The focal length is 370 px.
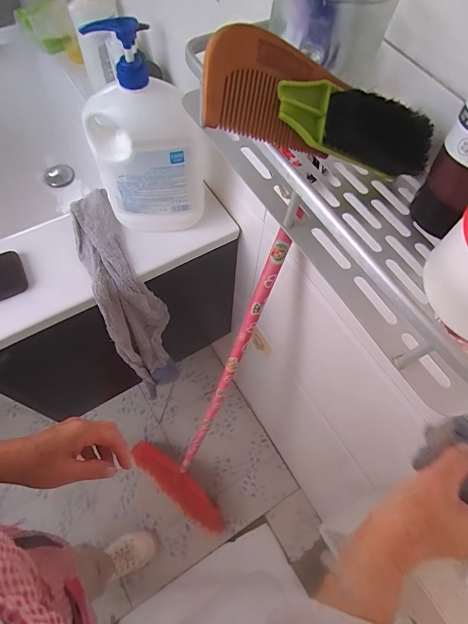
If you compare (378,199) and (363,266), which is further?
(378,199)

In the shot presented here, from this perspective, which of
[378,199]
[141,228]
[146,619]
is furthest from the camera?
[146,619]

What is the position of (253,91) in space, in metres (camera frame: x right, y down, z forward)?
(0.011, -0.121, 0.205)

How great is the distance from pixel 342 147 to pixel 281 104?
0.05 metres

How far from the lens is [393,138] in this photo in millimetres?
247

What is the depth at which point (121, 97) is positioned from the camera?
0.47m

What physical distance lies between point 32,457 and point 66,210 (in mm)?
432

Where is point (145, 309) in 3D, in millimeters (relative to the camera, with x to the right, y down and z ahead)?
(-156, -4, 664)

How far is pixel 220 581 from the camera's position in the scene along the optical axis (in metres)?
1.15

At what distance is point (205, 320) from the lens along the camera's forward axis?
2.995 ft

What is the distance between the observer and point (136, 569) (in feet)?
3.76

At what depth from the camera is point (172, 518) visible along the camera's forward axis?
122.1 centimetres

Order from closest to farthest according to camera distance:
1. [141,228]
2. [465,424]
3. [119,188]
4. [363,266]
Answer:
[363,266]
[465,424]
[119,188]
[141,228]

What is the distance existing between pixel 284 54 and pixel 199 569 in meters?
1.36

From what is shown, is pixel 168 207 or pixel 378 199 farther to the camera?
pixel 168 207

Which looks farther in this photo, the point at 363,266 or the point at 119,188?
the point at 119,188

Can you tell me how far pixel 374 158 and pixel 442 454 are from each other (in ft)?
0.81

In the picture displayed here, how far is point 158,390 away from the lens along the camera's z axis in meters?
1.37

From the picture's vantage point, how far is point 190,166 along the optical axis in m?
0.53

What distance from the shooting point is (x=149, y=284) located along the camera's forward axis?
0.67m

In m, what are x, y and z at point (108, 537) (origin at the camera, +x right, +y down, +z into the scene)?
(-0.402, 0.720, 1.196)

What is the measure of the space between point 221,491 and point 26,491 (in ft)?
2.13

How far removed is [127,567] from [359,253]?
4.090ft
